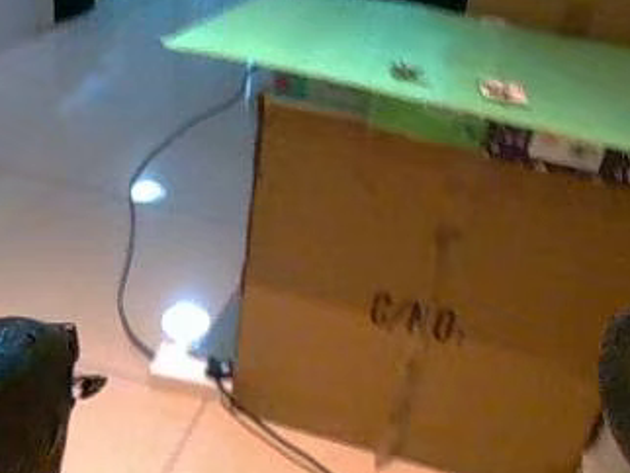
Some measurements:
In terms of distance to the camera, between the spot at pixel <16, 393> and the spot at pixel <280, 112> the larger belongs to the spot at pixel <280, 112>.
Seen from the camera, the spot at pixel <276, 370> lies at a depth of 114 cm.
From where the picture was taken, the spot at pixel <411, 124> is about 89 cm away.
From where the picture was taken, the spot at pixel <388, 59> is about 96 cm away.
